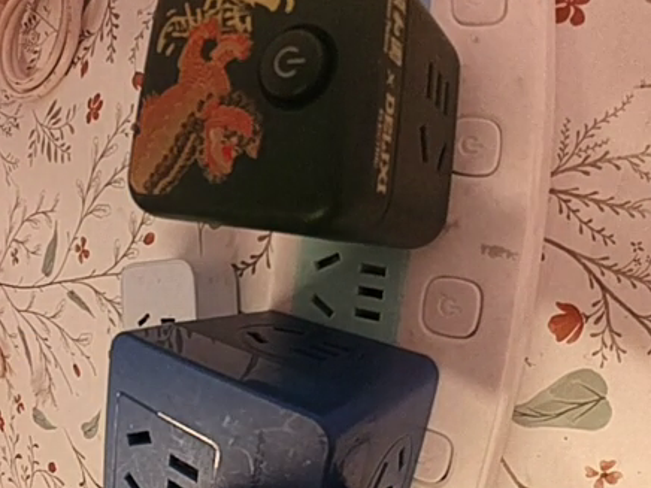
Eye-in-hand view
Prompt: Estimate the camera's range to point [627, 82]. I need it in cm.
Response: About 13.1cm.

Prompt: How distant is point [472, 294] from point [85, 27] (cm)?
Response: It's about 27.0cm.

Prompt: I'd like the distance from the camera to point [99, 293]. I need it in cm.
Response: I'd say 24.7cm.

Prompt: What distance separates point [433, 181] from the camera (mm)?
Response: Depth: 111mm.

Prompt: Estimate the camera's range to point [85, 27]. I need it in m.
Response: 0.266m.

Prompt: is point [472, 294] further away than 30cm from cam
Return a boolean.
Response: false

